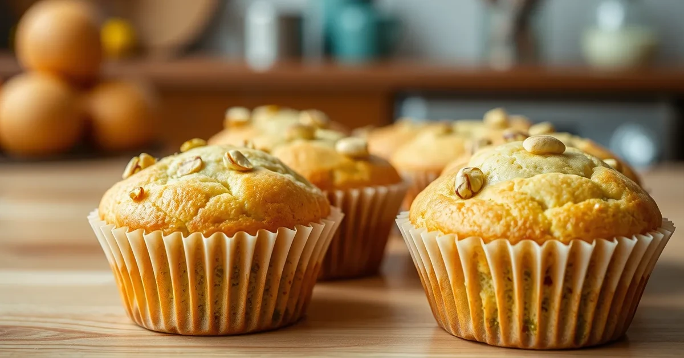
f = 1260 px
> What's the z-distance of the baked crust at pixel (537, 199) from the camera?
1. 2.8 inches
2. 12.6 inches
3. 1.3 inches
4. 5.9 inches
2
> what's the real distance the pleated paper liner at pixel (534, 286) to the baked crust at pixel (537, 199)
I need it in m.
0.022 meters
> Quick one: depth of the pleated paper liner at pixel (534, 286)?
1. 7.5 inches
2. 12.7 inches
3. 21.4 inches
2
